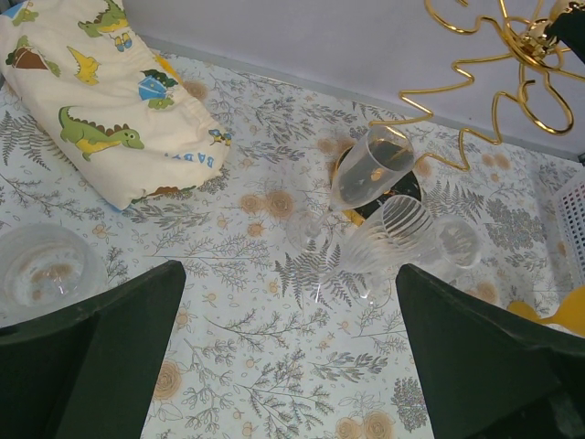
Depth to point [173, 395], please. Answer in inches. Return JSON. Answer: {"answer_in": 14.7}
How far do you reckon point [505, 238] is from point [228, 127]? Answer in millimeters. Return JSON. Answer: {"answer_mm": 519}
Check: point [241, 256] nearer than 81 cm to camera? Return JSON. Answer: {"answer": true}
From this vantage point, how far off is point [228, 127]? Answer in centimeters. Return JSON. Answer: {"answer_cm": 53.4}
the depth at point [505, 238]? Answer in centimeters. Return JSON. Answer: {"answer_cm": 63.5}
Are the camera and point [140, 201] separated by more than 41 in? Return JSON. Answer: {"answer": false}
